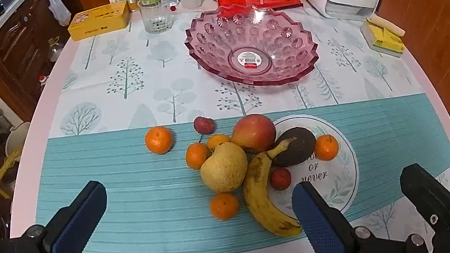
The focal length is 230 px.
**Which side of the image, right or left, is farther from the dark avocado?**
left

**In photo terms, if a rope tied to the dark avocado is pulled leftwards, does the dark avocado move toward the centre or away from the centre?**
toward the centre

